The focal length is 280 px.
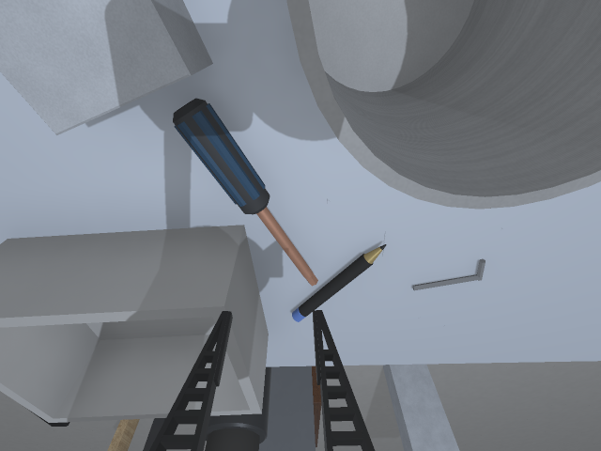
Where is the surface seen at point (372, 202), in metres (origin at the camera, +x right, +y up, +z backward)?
(0.048, 0.015, -0.187)

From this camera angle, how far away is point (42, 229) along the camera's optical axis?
0.641 feet

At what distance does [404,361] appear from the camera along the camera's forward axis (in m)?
0.310

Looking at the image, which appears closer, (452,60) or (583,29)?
(583,29)

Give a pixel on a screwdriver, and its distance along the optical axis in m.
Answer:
(232,170), 0.150 m

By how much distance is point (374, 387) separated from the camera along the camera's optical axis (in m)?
2.308

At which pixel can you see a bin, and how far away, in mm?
(133, 350), 260 mm

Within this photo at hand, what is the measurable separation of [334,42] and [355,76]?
0.059 ft

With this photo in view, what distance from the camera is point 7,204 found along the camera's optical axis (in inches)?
7.20

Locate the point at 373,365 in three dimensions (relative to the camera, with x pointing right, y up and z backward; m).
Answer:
(0.546, -1.053, -2.098)

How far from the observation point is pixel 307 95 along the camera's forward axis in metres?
0.147

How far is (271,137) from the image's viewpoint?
0.160 meters

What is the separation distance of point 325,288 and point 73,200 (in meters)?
0.186

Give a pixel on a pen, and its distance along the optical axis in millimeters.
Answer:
(336, 284), 220 millimeters

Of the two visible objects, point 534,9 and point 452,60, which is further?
point 452,60

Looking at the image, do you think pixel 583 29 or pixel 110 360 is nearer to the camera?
pixel 583 29

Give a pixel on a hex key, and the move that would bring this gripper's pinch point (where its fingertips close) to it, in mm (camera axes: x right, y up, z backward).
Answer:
(454, 280), offset (139, -3, -97)

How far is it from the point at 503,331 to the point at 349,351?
0.154m

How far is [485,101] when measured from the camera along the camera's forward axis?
93mm

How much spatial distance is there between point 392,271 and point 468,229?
6.2 cm

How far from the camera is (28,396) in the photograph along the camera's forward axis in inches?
7.88
